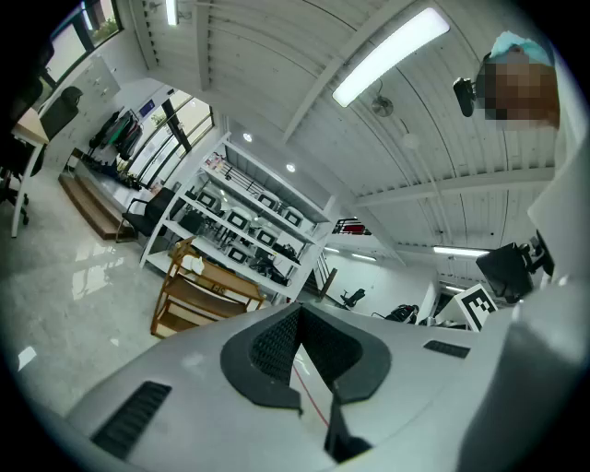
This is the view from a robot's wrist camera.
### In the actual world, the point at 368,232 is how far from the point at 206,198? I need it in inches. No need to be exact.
About 206 inches.

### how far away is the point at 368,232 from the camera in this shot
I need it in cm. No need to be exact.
About 510 centimeters.

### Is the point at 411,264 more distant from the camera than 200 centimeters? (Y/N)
Y.

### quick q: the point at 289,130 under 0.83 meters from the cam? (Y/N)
N.

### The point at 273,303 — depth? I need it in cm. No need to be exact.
About 229 centimeters.

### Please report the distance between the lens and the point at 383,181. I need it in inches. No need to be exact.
About 83 inches.

